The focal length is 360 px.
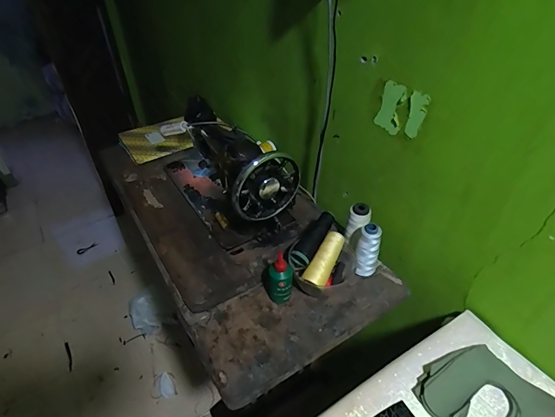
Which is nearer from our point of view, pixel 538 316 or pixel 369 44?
pixel 538 316

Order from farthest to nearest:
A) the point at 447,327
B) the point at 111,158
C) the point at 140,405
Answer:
1. the point at 140,405
2. the point at 111,158
3. the point at 447,327

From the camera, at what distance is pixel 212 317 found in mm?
639

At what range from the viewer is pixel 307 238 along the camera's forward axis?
26.77 inches

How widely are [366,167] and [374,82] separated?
0.17 metres

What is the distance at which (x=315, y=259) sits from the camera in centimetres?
65.9

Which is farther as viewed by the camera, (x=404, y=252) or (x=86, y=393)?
(x=86, y=393)

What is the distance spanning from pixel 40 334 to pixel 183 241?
3.514ft

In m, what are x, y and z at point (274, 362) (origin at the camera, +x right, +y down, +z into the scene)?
(-0.006, 0.247, 0.581)

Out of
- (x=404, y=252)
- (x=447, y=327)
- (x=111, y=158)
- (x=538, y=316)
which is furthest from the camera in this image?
(x=111, y=158)

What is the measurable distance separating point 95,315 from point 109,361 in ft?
0.78

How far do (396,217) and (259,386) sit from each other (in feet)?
1.31

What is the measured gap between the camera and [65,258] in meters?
1.70

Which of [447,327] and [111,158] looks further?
[111,158]

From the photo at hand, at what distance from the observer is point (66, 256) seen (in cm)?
169.1

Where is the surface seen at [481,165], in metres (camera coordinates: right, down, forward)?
(0.289, -0.062, 0.535)

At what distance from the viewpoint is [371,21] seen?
0.60 metres

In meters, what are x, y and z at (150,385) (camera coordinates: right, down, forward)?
(-0.445, 0.617, 1.227)

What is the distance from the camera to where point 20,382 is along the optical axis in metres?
1.23

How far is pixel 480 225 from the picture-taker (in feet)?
1.88

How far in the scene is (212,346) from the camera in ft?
1.96

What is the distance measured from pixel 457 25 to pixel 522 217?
0.27 meters

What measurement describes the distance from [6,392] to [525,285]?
5.075ft
